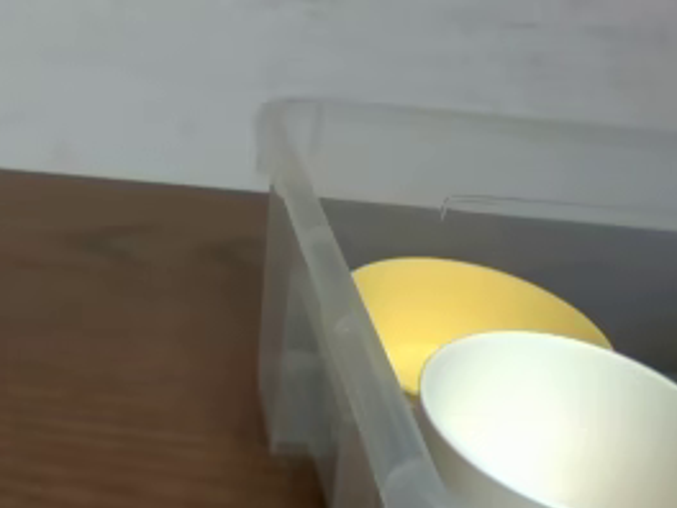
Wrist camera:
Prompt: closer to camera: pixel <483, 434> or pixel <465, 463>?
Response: pixel <465, 463>

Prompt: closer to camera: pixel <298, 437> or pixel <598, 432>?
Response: pixel <598, 432>

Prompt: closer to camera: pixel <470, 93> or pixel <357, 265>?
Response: pixel <357, 265>

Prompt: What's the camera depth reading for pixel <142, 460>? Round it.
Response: 35 centimeters

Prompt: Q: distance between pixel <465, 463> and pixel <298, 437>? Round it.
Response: 20 centimeters

